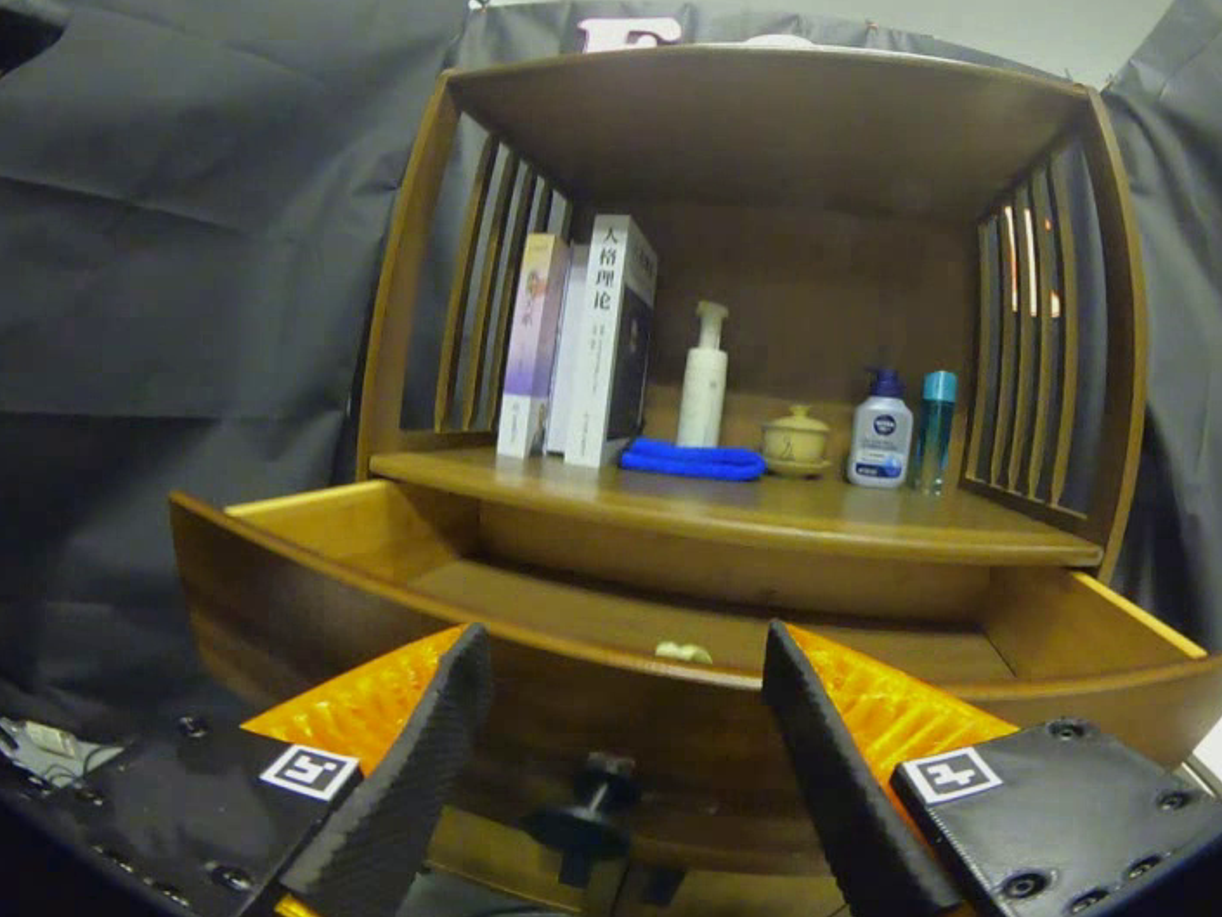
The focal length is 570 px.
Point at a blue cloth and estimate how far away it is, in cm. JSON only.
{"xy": [687, 461], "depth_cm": 52.5}
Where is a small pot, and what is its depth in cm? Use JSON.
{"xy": [794, 435], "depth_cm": 56.8}
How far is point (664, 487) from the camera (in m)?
0.448
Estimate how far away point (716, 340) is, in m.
0.613
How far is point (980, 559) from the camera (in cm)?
29.5
